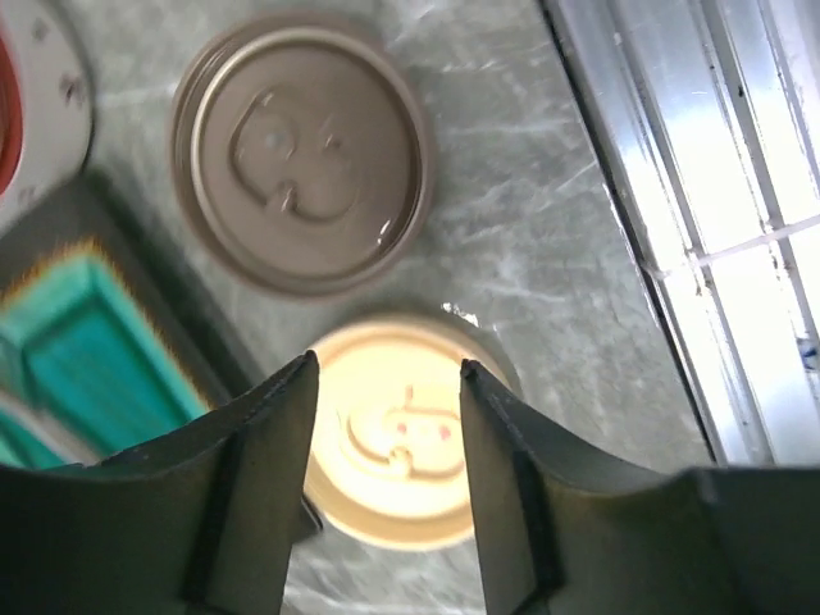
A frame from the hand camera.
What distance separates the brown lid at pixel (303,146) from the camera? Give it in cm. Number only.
21.7
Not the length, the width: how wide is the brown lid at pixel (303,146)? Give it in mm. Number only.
115
